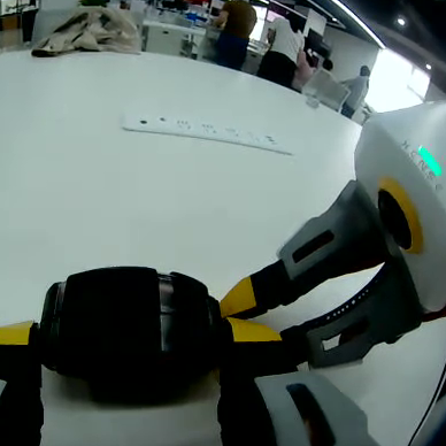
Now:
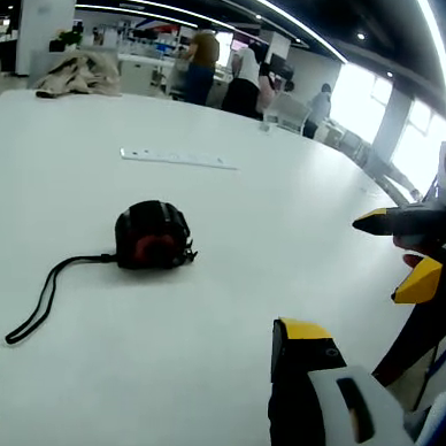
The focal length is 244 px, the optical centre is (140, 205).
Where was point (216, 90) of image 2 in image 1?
[250, 62]
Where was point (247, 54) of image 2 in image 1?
[283, 25]
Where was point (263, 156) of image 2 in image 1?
[319, 139]
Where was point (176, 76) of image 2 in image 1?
[207, 45]
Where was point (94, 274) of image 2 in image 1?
hidden
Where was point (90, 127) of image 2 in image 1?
[85, 86]
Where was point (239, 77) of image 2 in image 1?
[274, 50]
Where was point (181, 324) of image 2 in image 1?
out of view
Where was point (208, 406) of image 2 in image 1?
out of view
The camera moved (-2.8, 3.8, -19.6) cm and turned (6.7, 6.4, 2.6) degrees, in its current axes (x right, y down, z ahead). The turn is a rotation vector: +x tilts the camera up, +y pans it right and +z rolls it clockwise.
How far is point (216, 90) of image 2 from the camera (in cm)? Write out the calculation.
Same point in image 1: (250, 62)
Lens distortion: too large to triangulate
Depth ≈ 285.9 cm
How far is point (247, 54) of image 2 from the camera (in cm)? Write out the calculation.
Same point in image 1: (283, 25)
Lens distortion: too large to triangulate
Depth ≈ 238.6 cm
